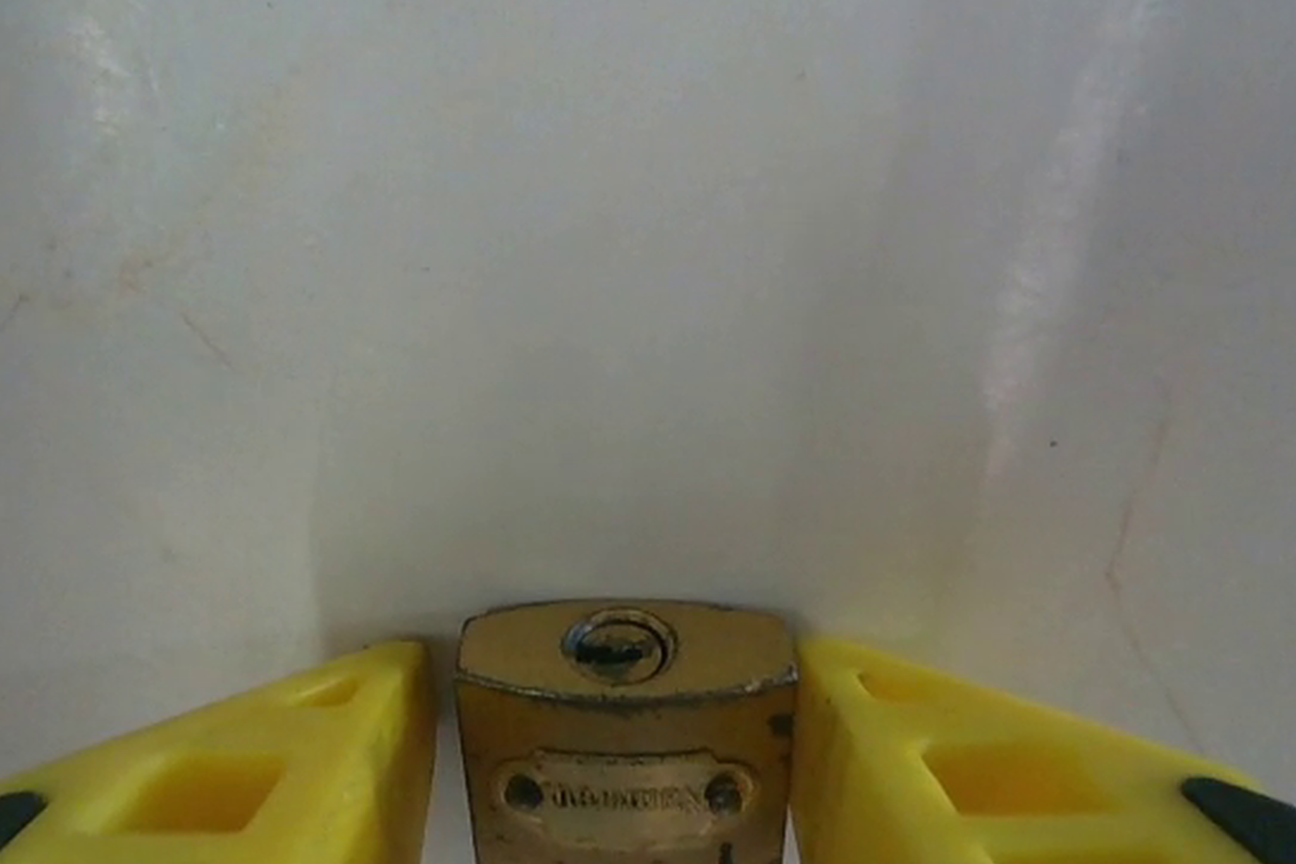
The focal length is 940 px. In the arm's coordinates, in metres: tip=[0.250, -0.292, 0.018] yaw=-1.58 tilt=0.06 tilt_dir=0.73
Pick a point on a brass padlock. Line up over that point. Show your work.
Brass padlock: pixel (628, 786)
Spot straight below the gripper: (608, 691)
Gap right in the image ~ 0.003 m
Gap up in the image ~ 0.004 m
Image right, in the arm's axes = (cos(yaw), sin(yaw)) = (cos(-1.58), sin(-1.58)) = (-0.009, -1.000)
Image up, in the arm's axes = (-sin(yaw), cos(yaw)) = (1.000, -0.009)
Move = gap right * image right + gap up * image up = 0.003 * (-0.009, -1.000) + 0.004 * (1.000, -0.009) = (0.004, -0.003) m
New position = tip + move = (0.250, -0.292) + (0.004, -0.003) = (0.254, -0.295) m
Distance to move = sqrt(0.004**2 + (-0.003)**2) = 0.005 m
Lined up to begin with (within 0.02 m)? 0.005 < 0.02, so yes
